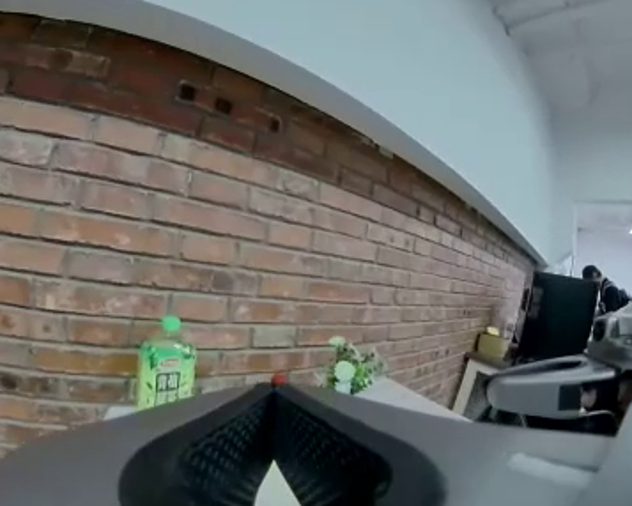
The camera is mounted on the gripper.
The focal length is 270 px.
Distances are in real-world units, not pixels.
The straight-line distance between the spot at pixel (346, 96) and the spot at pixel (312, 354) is 59.9 centimeters.
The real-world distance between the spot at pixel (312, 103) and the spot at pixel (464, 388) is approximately 153.1 centimeters.
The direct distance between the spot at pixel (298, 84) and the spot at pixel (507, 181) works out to 115.8 centimeters.
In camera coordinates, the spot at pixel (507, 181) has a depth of 114.2 centimeters.
